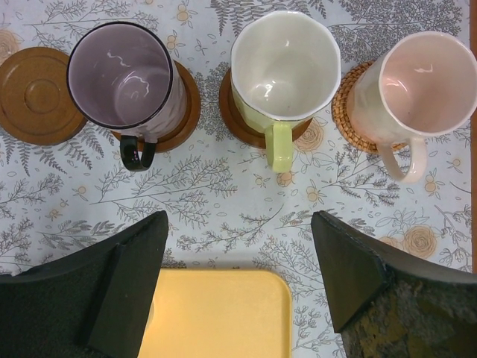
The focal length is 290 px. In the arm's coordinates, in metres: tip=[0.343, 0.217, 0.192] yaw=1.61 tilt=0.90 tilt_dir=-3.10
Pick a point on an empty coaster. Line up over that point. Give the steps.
Empty coaster: at (33, 93)
Where the gripper would land: (242, 203)
Gap right in the image ≈ -0.236 m
Gap up in the image ≈ 0.125 m
Image right, in the arm's axes = (cos(yaw), sin(yaw)) = (cos(1.61), sin(1.61)) = (-0.039, 0.999)
Image up, in the arm's axes = (-sin(yaw), cos(yaw)) = (-0.999, -0.039)
Move = gap right · image right + gap up · image up = -0.236 · (-0.039, 0.999) + 0.125 · (-0.999, -0.039) = (-0.116, -0.241) m
New position = tip + move = (0.343, 0.217) + (-0.116, -0.241) = (0.227, -0.024) m
Distance to move = √((-0.116)² + (-0.241)²) = 0.267 m
Already lined up (within 0.02 m)? 0.267 ≥ 0.02, so no
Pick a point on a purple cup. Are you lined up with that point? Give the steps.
Purple cup: at (122, 75)
Where the gripper would land: (242, 203)
Gap right in the image ≈ -0.126 m
Gap up in the image ≈ 0.136 m
Image right, in the arm's axes = (cos(yaw), sin(yaw)) = (cos(1.61), sin(1.61)) = (-0.039, 0.999)
Image up, in the arm's axes = (-sin(yaw), cos(yaw)) = (-0.999, -0.039)
Move = gap right · image right + gap up · image up = -0.126 · (-0.039, 0.999) + 0.136 · (-0.999, -0.039) = (-0.131, -0.131) m
New position = tip + move = (0.343, 0.217) + (-0.131, -0.131) = (0.212, 0.086) m
Distance to move = √((-0.131)² + (-0.131)²) = 0.185 m
Lined up (within 0.02 m)? 0.185 ≥ 0.02, so no
